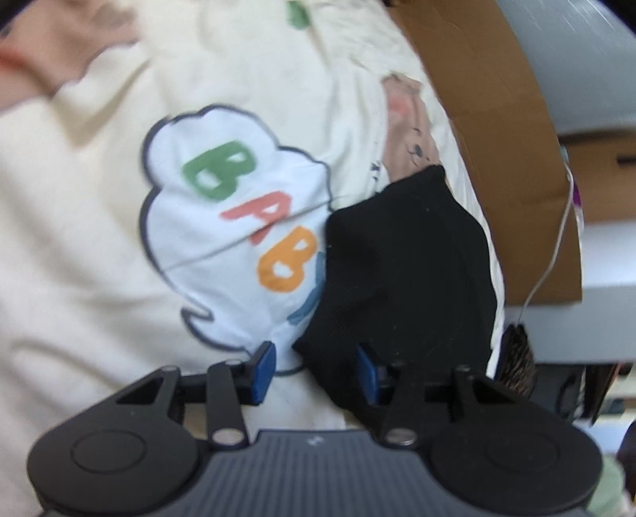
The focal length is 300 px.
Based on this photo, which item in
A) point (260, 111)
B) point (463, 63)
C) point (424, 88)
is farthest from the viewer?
point (463, 63)

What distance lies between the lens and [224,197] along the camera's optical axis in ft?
0.47

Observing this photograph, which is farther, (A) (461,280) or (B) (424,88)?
(B) (424,88)

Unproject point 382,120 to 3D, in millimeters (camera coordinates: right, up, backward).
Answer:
(63, 150, -250)

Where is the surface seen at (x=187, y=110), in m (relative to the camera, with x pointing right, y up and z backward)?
(-0.068, 0.089, -0.129)

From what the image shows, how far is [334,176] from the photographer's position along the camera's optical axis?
0.664 ft

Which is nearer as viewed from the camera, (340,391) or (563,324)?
(340,391)

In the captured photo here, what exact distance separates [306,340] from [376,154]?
173 millimetres

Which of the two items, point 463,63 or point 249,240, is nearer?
point 249,240

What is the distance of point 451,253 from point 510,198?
1.307 feet

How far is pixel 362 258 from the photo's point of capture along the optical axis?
0.617ft

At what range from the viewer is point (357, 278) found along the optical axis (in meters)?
0.19

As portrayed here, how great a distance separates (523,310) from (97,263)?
72.2cm

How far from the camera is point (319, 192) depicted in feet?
0.62

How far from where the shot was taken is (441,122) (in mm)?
394

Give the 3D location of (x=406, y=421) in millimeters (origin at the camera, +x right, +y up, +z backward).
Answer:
(22, -35, -63)

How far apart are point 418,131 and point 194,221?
0.985 feet

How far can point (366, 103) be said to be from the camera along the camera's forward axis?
0.24 metres

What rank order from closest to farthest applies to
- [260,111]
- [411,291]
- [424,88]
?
[260,111]
[411,291]
[424,88]

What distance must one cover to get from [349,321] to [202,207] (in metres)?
0.11

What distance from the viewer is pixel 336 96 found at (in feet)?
0.70

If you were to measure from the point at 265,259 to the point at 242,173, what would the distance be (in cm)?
4.9

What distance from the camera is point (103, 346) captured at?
0.09 meters
